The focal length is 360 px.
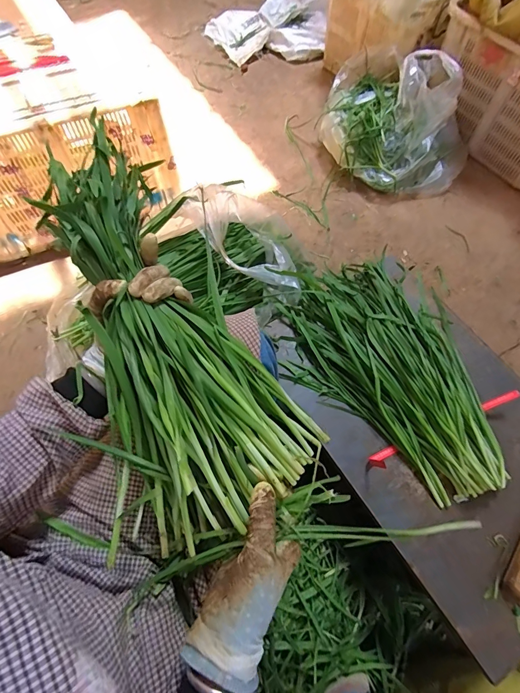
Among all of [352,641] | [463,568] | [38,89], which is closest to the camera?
[463,568]

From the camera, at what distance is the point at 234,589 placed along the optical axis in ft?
0.96

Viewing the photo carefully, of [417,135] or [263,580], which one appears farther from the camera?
[417,135]

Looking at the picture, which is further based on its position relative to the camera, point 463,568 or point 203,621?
point 463,568

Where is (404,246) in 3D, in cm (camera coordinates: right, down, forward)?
(44.5, -30.9, 110.2)

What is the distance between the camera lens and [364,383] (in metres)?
0.60

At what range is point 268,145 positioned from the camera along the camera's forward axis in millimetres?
1255

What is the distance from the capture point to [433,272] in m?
1.06

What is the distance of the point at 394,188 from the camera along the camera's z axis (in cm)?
112.6

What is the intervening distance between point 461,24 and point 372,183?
44.4 centimetres

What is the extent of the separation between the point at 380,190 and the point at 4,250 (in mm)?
1132

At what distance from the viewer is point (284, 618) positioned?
59.2 centimetres

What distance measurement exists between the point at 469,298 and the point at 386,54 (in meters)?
0.77

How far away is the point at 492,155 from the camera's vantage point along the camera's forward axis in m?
1.10

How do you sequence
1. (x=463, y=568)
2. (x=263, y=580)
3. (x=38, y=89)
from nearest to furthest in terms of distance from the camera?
1. (x=263, y=580)
2. (x=463, y=568)
3. (x=38, y=89)

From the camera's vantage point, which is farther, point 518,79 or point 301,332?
point 518,79

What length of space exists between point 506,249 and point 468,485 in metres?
0.85

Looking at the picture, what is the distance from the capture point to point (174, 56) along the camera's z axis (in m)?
1.36

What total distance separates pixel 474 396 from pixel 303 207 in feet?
2.66

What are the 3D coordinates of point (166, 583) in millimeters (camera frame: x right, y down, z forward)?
(-99, 253, 380)

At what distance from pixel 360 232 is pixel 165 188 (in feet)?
2.01

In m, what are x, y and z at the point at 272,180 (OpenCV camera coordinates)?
(0.040, -0.558, 1.196)

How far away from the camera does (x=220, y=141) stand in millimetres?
1212
